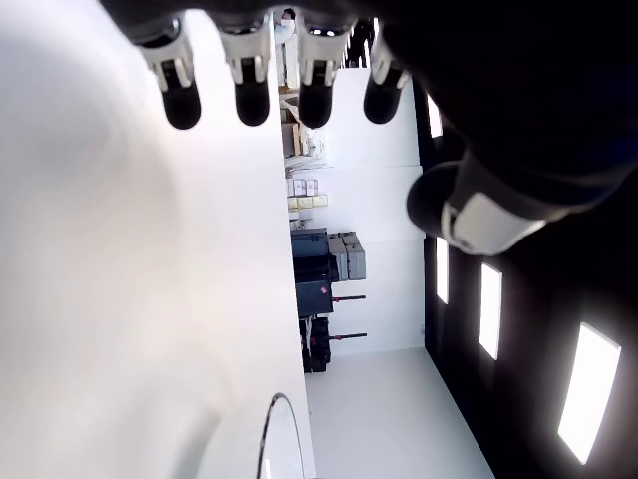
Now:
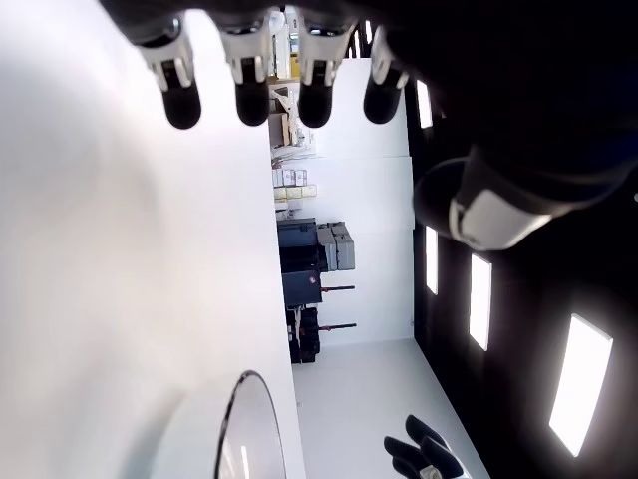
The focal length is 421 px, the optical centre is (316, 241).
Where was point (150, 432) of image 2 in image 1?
[189, 452]
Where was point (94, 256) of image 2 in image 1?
[142, 298]
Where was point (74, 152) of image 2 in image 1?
[121, 202]
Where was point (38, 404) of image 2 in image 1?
[99, 437]
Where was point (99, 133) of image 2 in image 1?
[141, 180]
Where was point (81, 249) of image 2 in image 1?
[131, 293]
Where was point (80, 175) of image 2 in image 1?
[127, 223]
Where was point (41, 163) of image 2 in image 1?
[93, 217]
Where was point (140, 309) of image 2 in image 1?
[180, 341]
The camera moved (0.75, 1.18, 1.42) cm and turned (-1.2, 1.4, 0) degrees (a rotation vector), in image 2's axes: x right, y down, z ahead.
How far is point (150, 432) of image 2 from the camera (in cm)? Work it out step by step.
Match in image 1: (189, 452)
Lens distortion: too large to triangulate
Depth: about 14.2 cm
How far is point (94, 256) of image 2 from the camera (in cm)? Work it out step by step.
Match in image 1: (142, 298)
Lens distortion: too large to triangulate
Depth: about 11.8 cm
